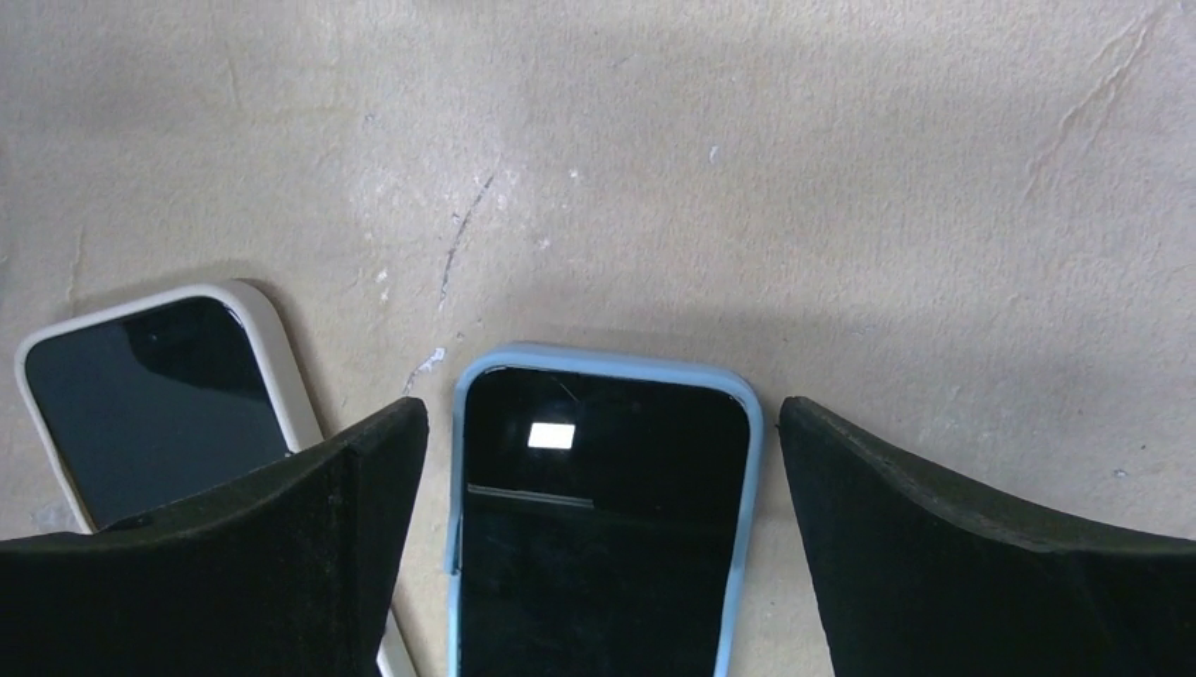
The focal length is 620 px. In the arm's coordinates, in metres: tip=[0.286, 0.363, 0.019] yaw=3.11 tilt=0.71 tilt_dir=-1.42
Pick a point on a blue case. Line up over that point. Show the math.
Blue case: pixel (621, 364)
Going straight down, the gripper lands at: (603, 410)
Error right in the picture ≈ 0.005 m
Error up in the picture ≈ 0.012 m
Picture right, in the arm's axes = (cos(yaw), sin(yaw)) = (cos(3.11), sin(3.11)) = (-1.000, 0.032)
Picture up, in the arm's axes = (-sin(yaw), cos(yaw)) = (-0.032, -1.000)
Move = error right × picture right + error up × picture up = 0.005 × (-1.000, 0.032) + 0.012 × (-0.032, -1.000) = (-0.005, -0.012) m
Target = tip + move = (0.286, 0.363) + (-0.005, -0.012) = (0.281, 0.351) m
Distance to move = √((-0.005)² + (-0.012)²) = 0.013 m
Already lined up (within 0.02 m)? 0.013 < 0.02, so yes
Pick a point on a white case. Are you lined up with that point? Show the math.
White case: pixel (155, 402)
Going straight down, the gripper lands at: (603, 410)
Error right in the picture ≈ -0.118 m
Error up in the picture ≈ -0.002 m
Picture right, in the arm's axes = (cos(yaw), sin(yaw)) = (cos(3.11), sin(3.11)) = (-1.000, 0.032)
Picture up, in the arm's axes = (-sin(yaw), cos(yaw)) = (-0.032, -1.000)
Move = error right × picture right + error up × picture up = -0.118 × (-1.000, 0.032) + (-0.002) × (-0.032, -1.000) = (0.118, -0.002) m
Target = tip + move = (0.286, 0.363) + (0.118, -0.002) = (0.404, 0.361) m
Distance to move = √(0.118² + (-0.002)²) = 0.118 m
Lined up (within 0.02 m)? 0.118 ≥ 0.02, so no
